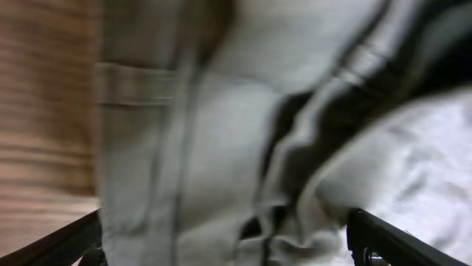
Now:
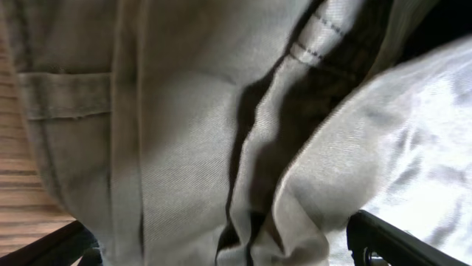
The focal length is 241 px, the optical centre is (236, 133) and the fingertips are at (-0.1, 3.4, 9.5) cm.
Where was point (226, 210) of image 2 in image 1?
[253, 203]
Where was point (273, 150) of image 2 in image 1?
[304, 154]
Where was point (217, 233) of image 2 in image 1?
[239, 225]
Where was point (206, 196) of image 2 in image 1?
[236, 190]
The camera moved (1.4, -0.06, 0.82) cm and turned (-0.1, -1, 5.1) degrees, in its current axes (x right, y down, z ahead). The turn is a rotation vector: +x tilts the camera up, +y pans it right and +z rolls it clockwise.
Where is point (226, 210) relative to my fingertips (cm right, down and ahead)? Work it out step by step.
In image 1: (253, 203)
Lens distortion: small
Corrected for the turn = (253, 203) rotated by (0.1, 1, -5.1) degrees = (263, 201)
Disparity in x = 263 - 226 = 37 px
Pixels from centre = 263 - 236 = 27 px
Depth = (focal length * move right - pixels from centre * move ahead) / disparity = (241 * 1.4 - 27 * 0.82) / 37 = (337.4 - 22.14) / 37 = 315.26 / 37 = 8.5 cm
Right of the camera = (x - centre x) * depth / focal length = (226 - 236) * 8.5 / 241 = -0.4 cm
Down from the camera = (y - centre y) * depth / focal length = (210 - 133) * 8.5 / 241 = 2.7 cm
Offset = (right, down, depth) - fingertips = (-0.4, 2.7, 8.5) - (-0.1, 3.4, 9.5) = (-0.3, -0.7, -1.0) cm
Between the fingers? maybe
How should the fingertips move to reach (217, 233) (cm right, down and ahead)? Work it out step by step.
In image 1: (239, 225)
Lens distortion: small
Corrected for the turn = (239, 225) rotated by (0.1, 1, -5.1) degrees = (251, 224)
Disparity in x = 251 - 217 = 34 px
Pixels from centre = 251 - 236 = 15 px
Depth = (focal length * move right - pixels from centre * move ahead) / disparity = (241 * 1.4 - 15 * 0.82) / 34 = (337.4 - 12.3) / 34 = 325.1 / 34 = 9.6 cm
Right of the camera = (x - centre x) * depth / focal length = (217 - 236) * 9.6 / 241 = -0.8 cm
Down from the camera = (y - centre y) * depth / focal length = (233 - 133) * 9.6 / 241 = 4.0 cm
Offset = (right, down, depth) - fingertips = (-0.8, 4.0, 9.6) - (-0.1, 3.4, 9.5) = (-0.7, 0.6, 0.1) cm
Between the fingers? yes
